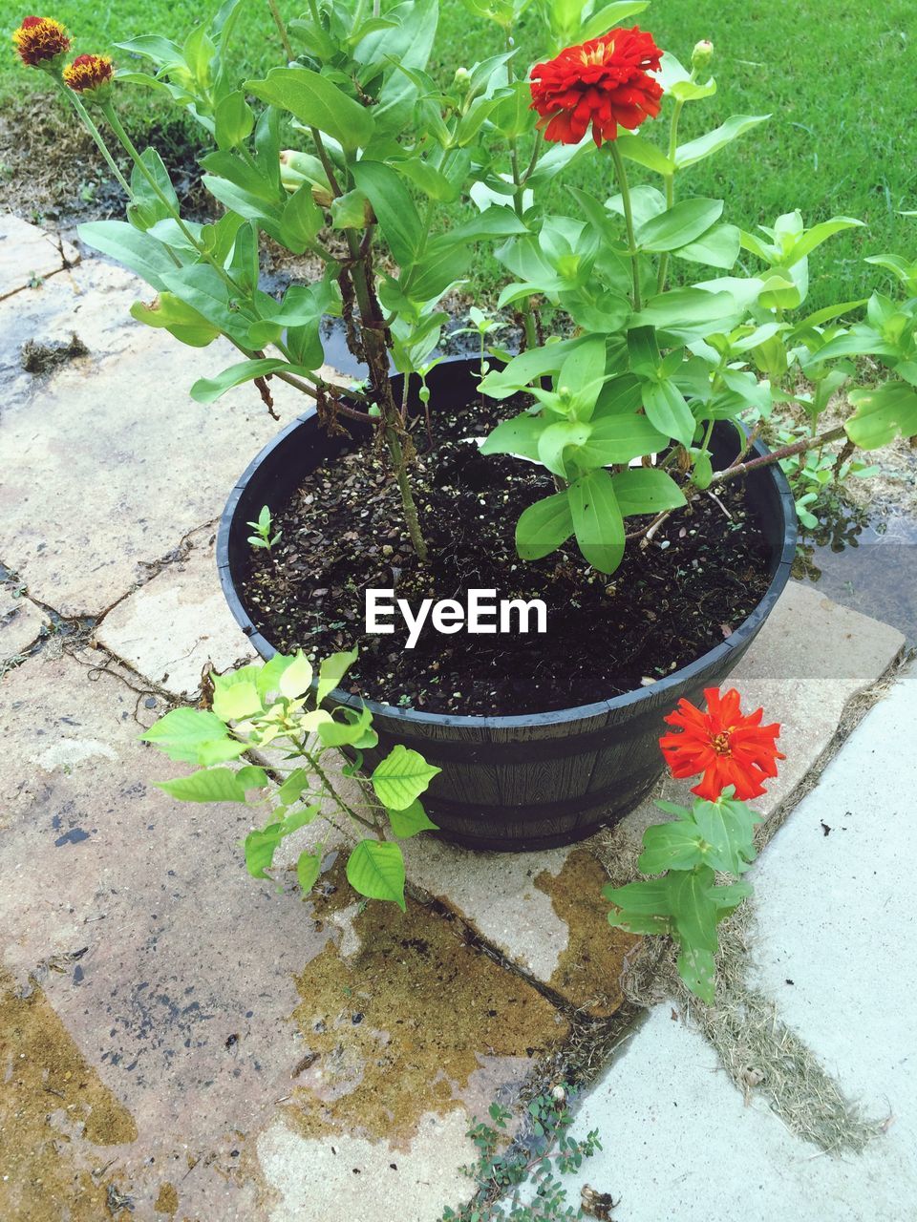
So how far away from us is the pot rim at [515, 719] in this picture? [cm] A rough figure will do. 84 cm or so.
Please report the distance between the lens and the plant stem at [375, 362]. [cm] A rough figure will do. It's roughly 88 cm from the lens.
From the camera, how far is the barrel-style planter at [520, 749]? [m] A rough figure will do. It's about 0.86 m away.
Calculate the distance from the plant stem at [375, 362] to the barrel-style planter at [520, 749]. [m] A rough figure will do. I get 0.28 m.
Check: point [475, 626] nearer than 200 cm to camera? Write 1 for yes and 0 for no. 1
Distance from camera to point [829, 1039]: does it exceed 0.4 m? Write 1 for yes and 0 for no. 1
